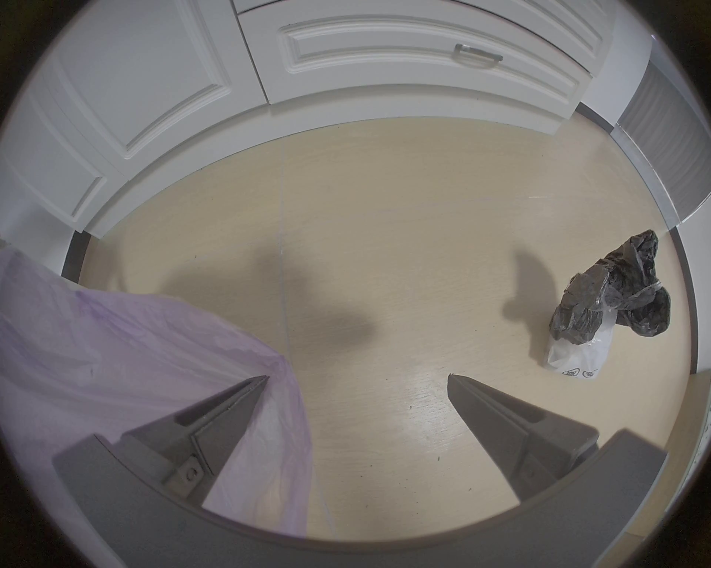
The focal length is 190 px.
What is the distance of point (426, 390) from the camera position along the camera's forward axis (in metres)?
0.18

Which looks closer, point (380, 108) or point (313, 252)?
point (313, 252)

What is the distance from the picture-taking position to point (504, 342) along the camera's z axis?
189 mm

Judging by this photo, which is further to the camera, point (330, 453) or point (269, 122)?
point (269, 122)

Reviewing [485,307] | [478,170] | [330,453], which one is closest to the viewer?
[330,453]

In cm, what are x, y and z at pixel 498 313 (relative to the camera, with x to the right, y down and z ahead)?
(17.5, 3.6, 20.1)

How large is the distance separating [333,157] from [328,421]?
38.8cm

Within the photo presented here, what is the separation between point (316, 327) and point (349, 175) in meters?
0.23

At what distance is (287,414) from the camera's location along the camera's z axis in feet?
0.61

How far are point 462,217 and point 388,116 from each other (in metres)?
0.29

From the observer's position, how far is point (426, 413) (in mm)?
175

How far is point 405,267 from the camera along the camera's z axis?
0.23m

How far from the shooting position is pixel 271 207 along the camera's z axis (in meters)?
0.27

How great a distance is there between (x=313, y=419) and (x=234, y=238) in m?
0.27

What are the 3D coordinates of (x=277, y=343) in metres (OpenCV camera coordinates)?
(-0.092, 0.070, 0.212)

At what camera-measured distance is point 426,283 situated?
22.0 cm

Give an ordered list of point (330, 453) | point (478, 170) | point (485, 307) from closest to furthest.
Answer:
1. point (330, 453)
2. point (485, 307)
3. point (478, 170)

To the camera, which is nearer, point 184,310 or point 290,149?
point 184,310

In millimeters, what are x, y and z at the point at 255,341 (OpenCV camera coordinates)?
(-122, 70, 213)

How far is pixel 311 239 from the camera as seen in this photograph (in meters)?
0.25

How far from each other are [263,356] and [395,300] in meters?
0.17

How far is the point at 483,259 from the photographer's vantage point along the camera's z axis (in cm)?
22.3

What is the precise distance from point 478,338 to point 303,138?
0.46 meters
